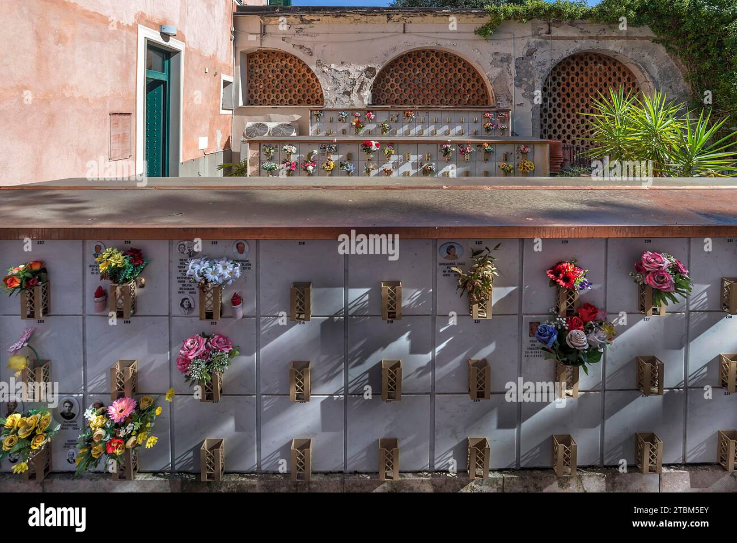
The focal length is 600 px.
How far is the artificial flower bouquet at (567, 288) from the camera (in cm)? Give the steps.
Endpoints: (559, 261), (574, 313)
Real size ≈ 21.5 cm
Size in pixels = √((574 − 559)² + (313 − 261)²) = 54 px
Distance = focal length × real size ÷ size in pixels = 600 × 21.5 ÷ 54 = 238.9 cm
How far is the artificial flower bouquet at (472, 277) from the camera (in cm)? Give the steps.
Endpoints: (485, 246), (478, 320)
Real size ≈ 28.7 cm
Size in pixels = √((485 − 478)² + (320 − 246)²) = 74 px
Distance = focal length × real size ÷ size in pixels = 600 × 28.7 ÷ 74 = 232.7 cm
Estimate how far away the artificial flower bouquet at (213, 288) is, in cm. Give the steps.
Endpoints: (213, 258), (213, 321)
Real size ≈ 24.4 cm
Size in pixels = 321 − 258 = 63 px
Distance = focal length × real size ÷ size in pixels = 600 × 24.4 ÷ 63 = 232.4 cm
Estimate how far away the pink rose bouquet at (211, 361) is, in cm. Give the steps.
Endpoints: (177, 353), (239, 352)
Real size ≈ 23.8 cm
Size in pixels = √((239 − 177)² + (353 − 352)²) = 62 px
Distance = focal length × real size ÷ size in pixels = 600 × 23.8 ÷ 62 = 230.3 cm
